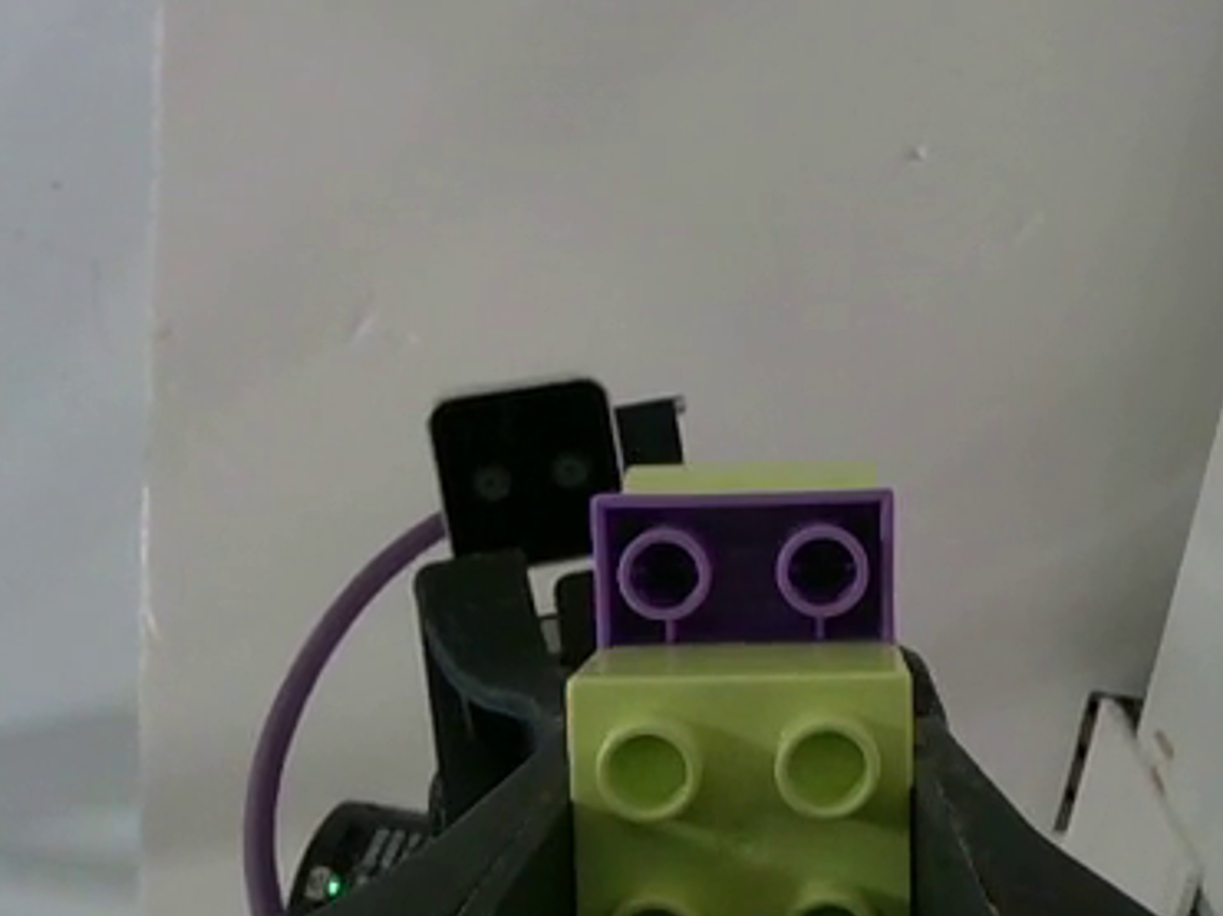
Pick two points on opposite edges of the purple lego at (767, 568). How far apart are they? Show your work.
True size ≈ 3.1 cm
Edges: (594, 571), (891, 566)
Apparent size = √((891 − 594)² + (571 − 566)²) = 297 px
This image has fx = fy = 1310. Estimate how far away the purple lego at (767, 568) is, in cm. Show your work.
Depth = focal length × true size ÷ apparent size = 1310 × 3.1 ÷ 297 = 13.7 cm
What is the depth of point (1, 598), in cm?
79.3
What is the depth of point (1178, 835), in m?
0.60
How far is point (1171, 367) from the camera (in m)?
0.70
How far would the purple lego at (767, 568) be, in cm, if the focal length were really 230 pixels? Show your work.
Depth = focal length × true size ÷ apparent size = 230 × 3.1 ÷ 297 = 2.4 cm
